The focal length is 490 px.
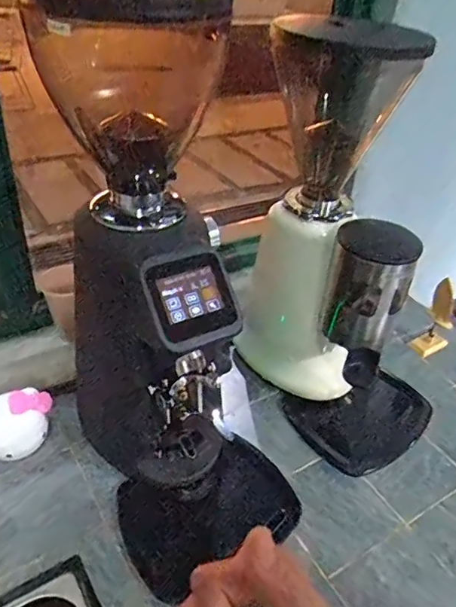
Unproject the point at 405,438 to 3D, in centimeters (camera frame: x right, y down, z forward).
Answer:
(30.6, 23.4, 85.7)

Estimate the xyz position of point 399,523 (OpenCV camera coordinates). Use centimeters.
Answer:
(25.6, 32.8, 74.0)

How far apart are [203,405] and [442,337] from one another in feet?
2.07

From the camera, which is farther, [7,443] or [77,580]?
[7,443]

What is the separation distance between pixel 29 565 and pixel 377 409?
24.05 inches

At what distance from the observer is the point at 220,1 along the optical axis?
48.6 centimetres

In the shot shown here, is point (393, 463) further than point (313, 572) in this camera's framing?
Yes

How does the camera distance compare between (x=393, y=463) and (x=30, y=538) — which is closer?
(x=30, y=538)

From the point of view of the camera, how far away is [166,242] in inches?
23.50

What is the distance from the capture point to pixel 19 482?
75.0cm

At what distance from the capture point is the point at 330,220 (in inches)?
30.66

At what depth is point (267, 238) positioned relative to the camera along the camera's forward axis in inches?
34.10

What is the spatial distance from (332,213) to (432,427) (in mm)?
433

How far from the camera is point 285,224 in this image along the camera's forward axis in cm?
81.1

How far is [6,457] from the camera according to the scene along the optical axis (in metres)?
0.74

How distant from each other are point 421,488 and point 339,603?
9.53 inches

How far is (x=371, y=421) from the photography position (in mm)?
891

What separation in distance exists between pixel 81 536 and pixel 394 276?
1.881ft

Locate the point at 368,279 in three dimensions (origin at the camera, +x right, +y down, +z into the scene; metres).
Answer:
(0.206, -0.036, 0.727)

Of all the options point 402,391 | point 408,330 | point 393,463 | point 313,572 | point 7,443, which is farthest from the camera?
point 408,330

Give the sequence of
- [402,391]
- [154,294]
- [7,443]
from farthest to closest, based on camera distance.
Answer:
[402,391] > [7,443] > [154,294]

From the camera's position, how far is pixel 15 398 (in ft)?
2.42

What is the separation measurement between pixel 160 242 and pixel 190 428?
0.27 m
